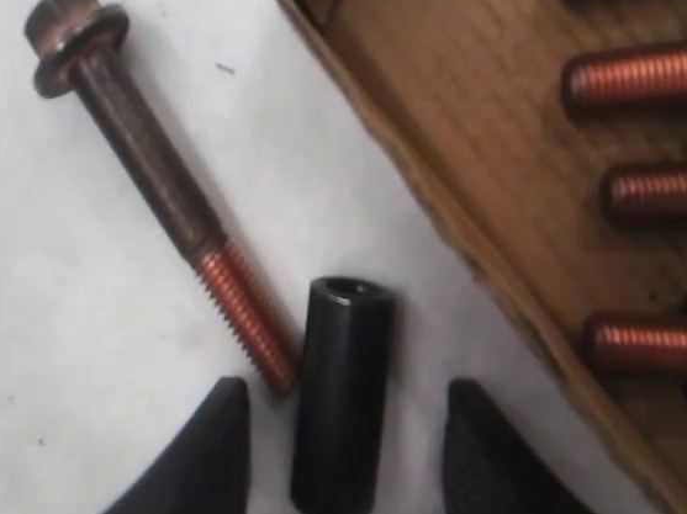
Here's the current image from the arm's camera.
the rusty bolt at x=157, y=180 z-depth - 4.5 inches
distance camera to the box at x=452, y=180 - 4.5 inches
the black sleeve at x=342, y=396 camera depth - 4.3 inches
camera-to-spot at x=73, y=266 distance - 5.1 inches
depth reading for the spot at x=181, y=473 - 3.2 inches
the spot at x=300, y=503 range from camera - 4.4 inches
the spot at x=368, y=52 camera depth - 4.5 inches
the black sleeve at x=342, y=396–the box at x=452, y=180 distance - 1.8 inches
